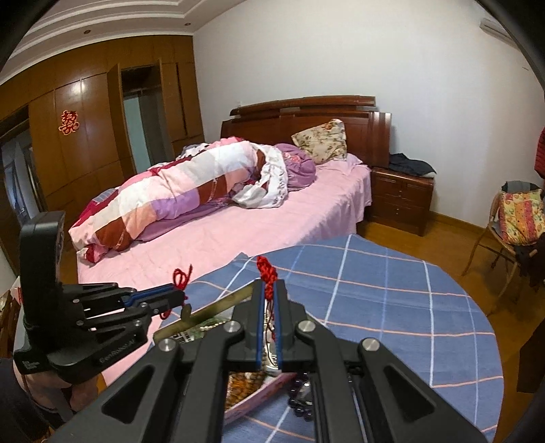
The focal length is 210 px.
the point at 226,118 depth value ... 2569 mm
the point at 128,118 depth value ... 2530 mm
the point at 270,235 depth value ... 800 mm
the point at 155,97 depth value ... 2226 mm
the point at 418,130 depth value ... 1287 mm
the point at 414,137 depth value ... 1346 mm
